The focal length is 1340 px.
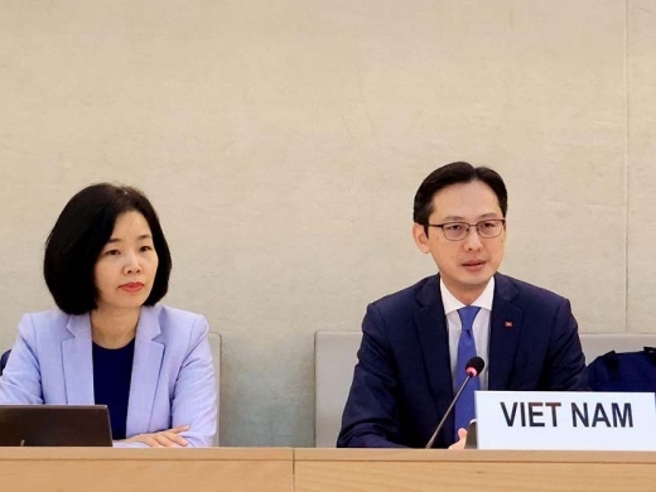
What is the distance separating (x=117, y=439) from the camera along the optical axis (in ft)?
9.74

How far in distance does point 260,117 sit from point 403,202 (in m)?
0.52

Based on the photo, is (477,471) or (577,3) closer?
(477,471)

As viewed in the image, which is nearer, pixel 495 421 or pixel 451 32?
pixel 495 421

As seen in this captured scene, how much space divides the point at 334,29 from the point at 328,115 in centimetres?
27

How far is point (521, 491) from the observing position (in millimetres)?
1932

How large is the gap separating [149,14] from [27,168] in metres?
0.61

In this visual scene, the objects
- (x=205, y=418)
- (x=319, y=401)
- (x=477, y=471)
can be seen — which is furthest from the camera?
(x=319, y=401)

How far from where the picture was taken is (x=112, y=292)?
294 centimetres

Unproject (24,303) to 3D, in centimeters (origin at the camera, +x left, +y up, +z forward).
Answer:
(94, -18, 416)

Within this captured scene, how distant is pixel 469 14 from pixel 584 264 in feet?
2.84

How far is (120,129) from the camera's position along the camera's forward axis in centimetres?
419

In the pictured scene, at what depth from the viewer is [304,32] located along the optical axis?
4.22 metres

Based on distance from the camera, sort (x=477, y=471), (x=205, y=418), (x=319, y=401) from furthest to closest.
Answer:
(x=319, y=401) → (x=205, y=418) → (x=477, y=471)

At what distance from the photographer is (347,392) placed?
159 inches

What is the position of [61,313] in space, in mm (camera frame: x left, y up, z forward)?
(603, -153, 3042)

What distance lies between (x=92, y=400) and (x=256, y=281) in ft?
4.34

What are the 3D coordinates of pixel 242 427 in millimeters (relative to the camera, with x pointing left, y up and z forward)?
(267, -567, 4217)

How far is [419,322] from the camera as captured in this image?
118 inches

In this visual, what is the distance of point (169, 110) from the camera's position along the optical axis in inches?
165

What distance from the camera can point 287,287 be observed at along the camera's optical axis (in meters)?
4.22

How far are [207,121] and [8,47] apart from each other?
66 cm
